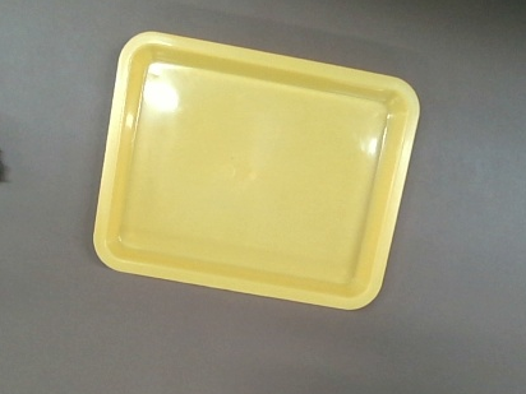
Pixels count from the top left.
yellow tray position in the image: (x=262, y=59)
